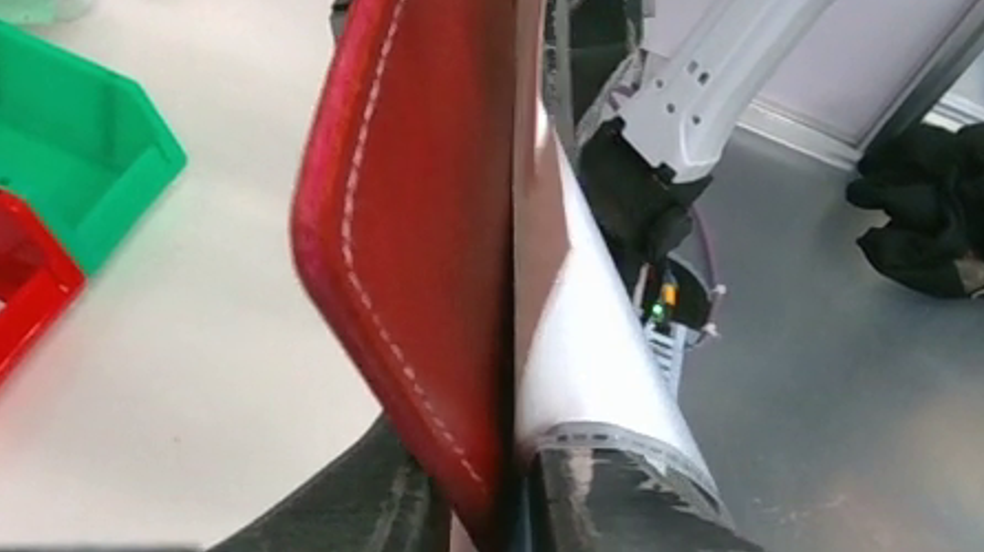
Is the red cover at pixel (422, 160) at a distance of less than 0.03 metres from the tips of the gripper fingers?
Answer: no
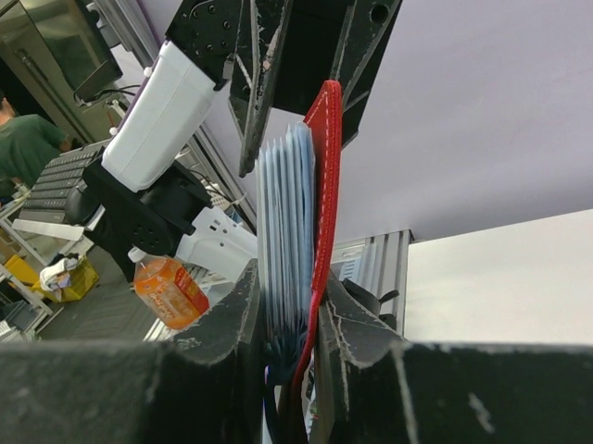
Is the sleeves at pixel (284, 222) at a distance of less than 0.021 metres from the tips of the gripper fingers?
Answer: no
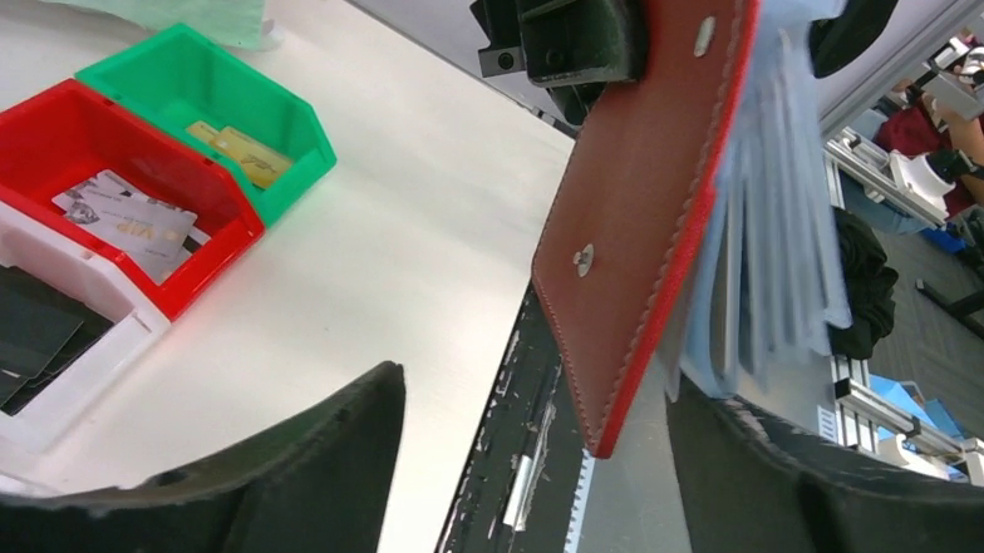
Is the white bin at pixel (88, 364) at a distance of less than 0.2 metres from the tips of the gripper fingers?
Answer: no
